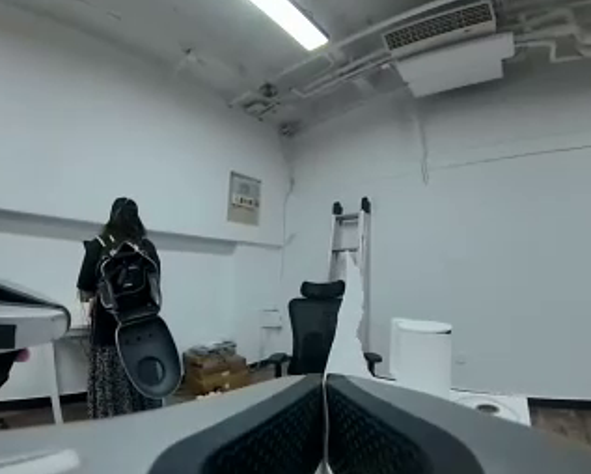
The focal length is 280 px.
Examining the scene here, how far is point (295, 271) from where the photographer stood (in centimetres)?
325.4

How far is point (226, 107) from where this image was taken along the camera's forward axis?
290.7 cm

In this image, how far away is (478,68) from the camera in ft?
5.850

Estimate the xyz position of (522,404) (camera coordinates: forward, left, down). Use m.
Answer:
(0.525, -0.583, 0.442)

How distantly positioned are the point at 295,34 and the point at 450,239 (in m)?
2.011

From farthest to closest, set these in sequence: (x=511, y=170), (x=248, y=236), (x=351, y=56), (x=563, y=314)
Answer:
(x=248, y=236) > (x=351, y=56) > (x=511, y=170) > (x=563, y=314)

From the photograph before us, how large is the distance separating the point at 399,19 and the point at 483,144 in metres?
1.239

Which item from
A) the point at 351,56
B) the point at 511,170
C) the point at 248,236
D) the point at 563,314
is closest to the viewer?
the point at 563,314

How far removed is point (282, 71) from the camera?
2.345m

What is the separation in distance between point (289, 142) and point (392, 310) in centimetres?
243.0

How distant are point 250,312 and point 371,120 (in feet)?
8.067

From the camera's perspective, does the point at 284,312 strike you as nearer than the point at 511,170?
No

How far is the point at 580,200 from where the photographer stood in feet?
4.849

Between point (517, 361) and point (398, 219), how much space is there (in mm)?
1607

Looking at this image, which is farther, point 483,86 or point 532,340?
point 483,86

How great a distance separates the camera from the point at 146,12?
1819 millimetres

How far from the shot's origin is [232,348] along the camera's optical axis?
2659 mm

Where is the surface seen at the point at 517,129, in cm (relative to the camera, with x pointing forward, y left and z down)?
(184.0, -182.5, -92.1)

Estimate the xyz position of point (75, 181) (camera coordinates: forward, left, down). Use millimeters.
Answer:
(1871, 1673, -415)

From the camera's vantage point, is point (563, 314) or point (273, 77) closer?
point (563, 314)

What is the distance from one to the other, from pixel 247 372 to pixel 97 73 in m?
2.984

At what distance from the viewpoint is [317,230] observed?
3117 mm

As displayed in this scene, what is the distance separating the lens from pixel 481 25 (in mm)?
1420
